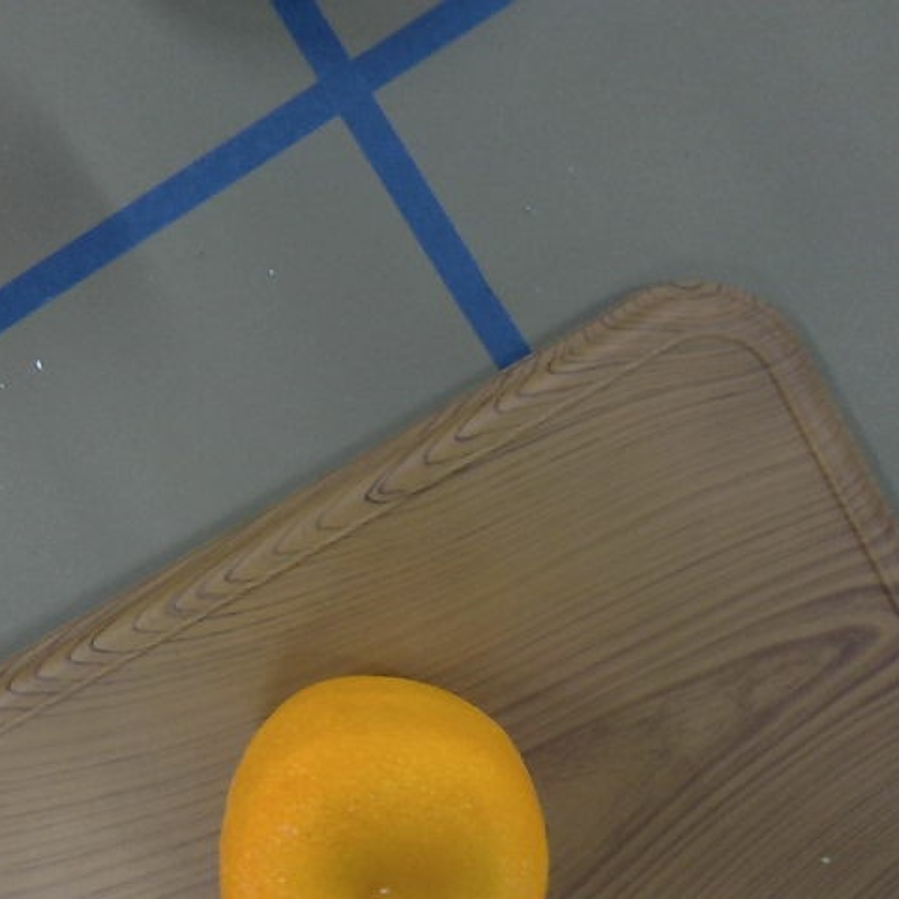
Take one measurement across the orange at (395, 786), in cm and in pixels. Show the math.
Physical size ≈ 6.8 cm
Endpoints: (229, 786), (534, 786)
Size in pixels = 534 − 229 = 305 px
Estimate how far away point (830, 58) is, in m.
0.23
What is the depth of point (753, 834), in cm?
22.9
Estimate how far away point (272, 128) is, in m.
0.23
